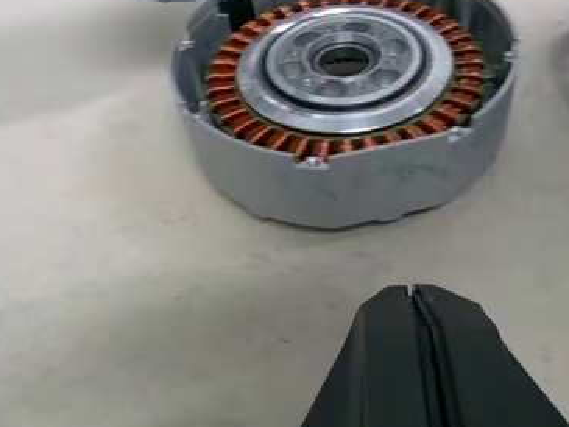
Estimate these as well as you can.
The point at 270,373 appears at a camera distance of 13.5 cm.
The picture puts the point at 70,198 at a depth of 18.1 cm.
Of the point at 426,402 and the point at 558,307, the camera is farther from the point at 558,307.
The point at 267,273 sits 15.4 cm from the camera.
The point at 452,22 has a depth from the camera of 18.0 cm.
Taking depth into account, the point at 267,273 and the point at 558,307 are 7.0 cm apart.
